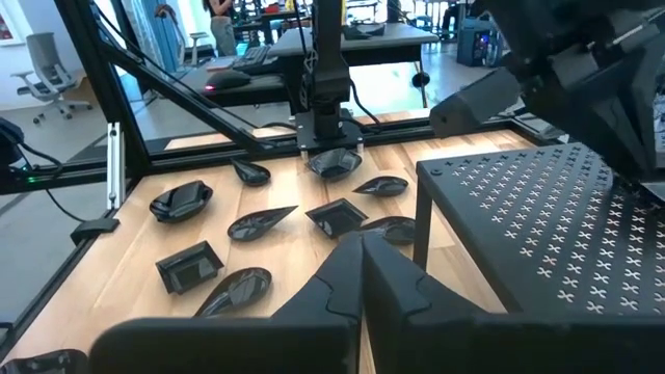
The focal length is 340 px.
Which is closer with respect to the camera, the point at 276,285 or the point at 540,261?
the point at 540,261

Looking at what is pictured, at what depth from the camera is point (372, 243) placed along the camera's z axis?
9.4 centimetres

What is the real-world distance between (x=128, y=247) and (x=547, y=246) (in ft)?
1.549

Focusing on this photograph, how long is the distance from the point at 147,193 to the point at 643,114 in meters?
0.624

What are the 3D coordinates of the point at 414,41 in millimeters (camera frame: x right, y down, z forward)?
(221, -392, 880)

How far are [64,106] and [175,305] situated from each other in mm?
4984

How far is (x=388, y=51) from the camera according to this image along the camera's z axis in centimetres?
89.1

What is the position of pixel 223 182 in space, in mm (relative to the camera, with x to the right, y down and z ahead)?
(-182, -14, 580)

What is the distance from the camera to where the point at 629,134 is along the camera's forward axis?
0.194 metres

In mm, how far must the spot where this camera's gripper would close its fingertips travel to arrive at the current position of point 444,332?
61

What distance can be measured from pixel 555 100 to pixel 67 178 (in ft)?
2.490

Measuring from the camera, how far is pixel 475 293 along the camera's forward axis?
33.2 cm

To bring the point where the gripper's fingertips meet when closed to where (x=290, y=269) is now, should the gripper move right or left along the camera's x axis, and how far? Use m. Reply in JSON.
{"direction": "left", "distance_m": 0.055}

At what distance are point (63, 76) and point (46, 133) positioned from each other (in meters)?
0.862

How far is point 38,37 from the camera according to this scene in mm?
3752

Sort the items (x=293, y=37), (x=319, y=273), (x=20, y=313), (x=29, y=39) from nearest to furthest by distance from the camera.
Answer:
(x=319, y=273) < (x=20, y=313) < (x=293, y=37) < (x=29, y=39)

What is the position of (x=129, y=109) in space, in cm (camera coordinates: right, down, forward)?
(-34.8, -14.1, 58.2)

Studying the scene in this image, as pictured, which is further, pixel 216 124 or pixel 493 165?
pixel 216 124

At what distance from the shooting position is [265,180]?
56.4 cm

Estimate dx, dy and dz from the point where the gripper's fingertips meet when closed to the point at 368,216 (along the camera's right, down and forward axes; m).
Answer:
(0.042, 0.016, 0.347)

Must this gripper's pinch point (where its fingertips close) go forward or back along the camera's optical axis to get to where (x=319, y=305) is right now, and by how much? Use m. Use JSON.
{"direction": "back", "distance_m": 0.048}

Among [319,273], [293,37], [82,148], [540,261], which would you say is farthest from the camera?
[82,148]

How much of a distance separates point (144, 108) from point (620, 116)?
441.5 cm

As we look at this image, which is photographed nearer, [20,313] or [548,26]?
[548,26]

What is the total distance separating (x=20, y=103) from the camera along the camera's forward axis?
13.591ft

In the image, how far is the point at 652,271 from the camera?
168 millimetres

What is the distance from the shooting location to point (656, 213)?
7.98 inches
